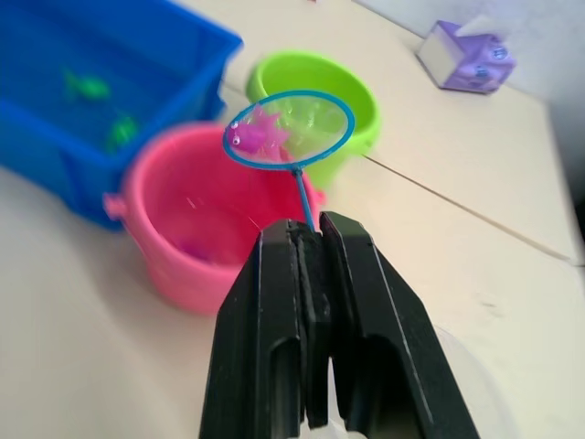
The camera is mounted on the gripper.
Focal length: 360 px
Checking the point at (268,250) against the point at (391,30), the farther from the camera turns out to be the point at (391,30).
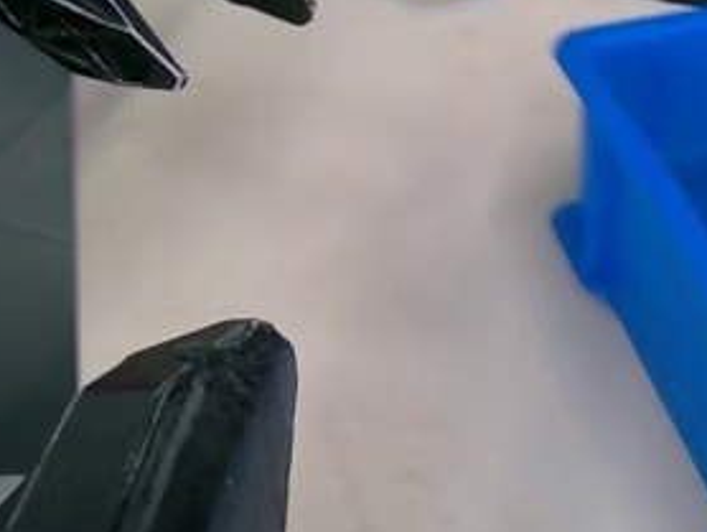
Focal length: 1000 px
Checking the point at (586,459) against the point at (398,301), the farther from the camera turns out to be the point at (398,301).
